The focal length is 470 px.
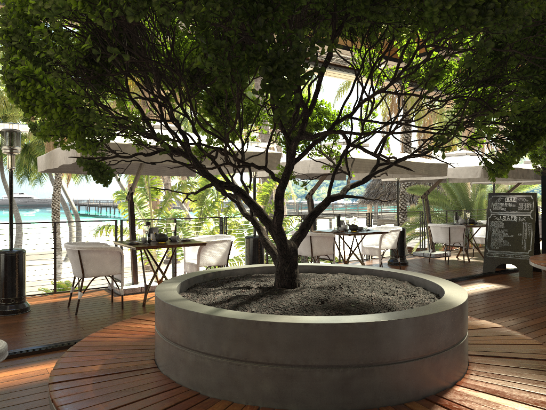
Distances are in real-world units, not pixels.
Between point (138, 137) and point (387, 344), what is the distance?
213 cm

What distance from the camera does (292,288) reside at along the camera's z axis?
96.2 inches

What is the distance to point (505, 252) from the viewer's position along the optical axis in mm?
8046

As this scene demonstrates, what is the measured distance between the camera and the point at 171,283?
8.48 feet

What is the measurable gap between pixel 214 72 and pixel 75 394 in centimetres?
144

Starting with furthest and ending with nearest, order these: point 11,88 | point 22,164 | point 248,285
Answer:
point 22,164
point 248,285
point 11,88

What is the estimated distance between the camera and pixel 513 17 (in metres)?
1.34

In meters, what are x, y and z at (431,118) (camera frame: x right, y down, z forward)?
(5.90, -2.89, 17.59)

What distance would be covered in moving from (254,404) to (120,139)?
12.0ft

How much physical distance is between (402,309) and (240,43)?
2.00 meters

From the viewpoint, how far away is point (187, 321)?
77.9 inches

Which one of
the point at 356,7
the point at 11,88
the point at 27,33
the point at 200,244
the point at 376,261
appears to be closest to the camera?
the point at 356,7

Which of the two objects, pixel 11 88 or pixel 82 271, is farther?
pixel 82 271

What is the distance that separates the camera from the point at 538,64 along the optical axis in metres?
2.10

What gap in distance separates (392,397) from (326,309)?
1.47 ft

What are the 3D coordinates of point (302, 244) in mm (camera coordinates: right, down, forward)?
(459, 748, 7335)

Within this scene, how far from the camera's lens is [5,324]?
494cm

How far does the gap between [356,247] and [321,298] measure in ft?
19.6

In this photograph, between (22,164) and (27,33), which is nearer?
(27,33)

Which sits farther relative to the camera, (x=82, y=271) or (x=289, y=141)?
(x=82, y=271)

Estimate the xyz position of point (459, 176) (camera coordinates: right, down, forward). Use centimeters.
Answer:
(343, -35, 871)

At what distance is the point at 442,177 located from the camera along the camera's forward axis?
900cm

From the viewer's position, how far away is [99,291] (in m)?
6.67
